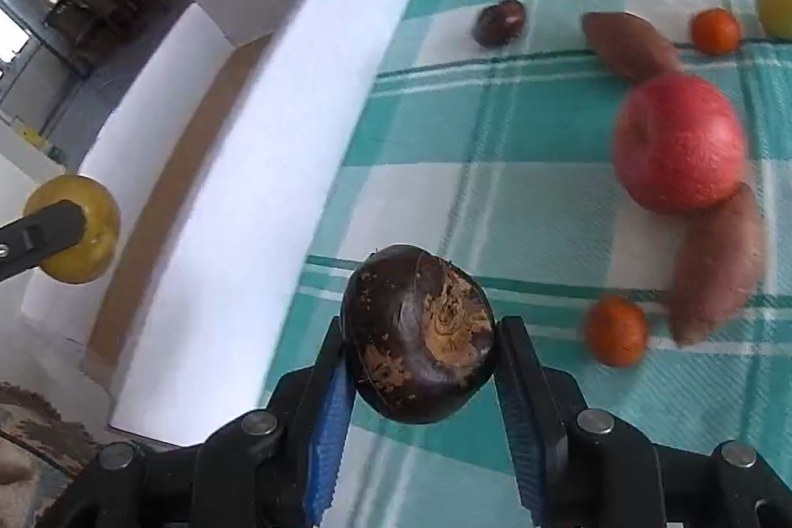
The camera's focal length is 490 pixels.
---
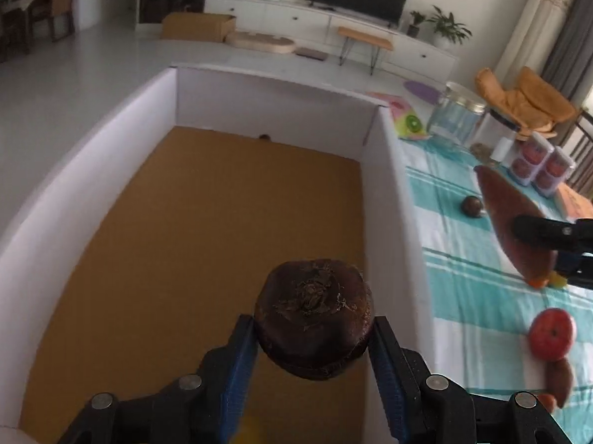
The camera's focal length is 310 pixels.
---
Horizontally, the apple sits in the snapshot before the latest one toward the right.
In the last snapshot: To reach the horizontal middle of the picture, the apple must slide left.
